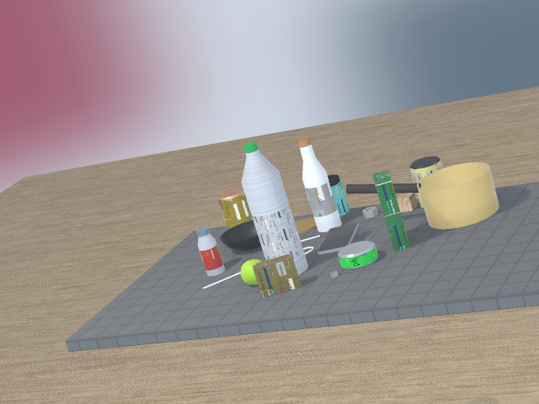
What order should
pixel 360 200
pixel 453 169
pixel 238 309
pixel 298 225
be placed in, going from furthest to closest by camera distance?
pixel 360 200
pixel 298 225
pixel 453 169
pixel 238 309

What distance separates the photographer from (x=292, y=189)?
7.328m

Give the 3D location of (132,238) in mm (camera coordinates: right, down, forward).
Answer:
(-707, 189, 7347)

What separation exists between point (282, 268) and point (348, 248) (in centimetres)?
16.1

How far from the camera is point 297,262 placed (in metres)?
3.188

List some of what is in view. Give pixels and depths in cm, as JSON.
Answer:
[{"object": "cube", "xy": [407, 202], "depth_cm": 338.1}, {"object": "bowl", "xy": [242, 237], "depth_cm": 353.3}]

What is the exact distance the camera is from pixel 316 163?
339.5cm

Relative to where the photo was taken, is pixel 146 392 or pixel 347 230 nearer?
pixel 347 230

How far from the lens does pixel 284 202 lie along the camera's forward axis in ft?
10.368

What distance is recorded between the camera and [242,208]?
3.572m

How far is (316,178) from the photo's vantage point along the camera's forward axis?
3390 millimetres

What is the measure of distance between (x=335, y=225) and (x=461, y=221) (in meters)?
0.372

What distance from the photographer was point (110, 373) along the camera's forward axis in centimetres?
559.9

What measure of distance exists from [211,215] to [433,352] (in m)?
2.619

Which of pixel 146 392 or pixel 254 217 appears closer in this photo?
pixel 254 217

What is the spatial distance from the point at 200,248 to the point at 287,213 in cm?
28.9

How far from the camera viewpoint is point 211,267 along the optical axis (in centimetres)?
335.7

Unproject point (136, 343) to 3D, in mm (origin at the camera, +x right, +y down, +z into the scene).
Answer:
(-296, 315, 3154)
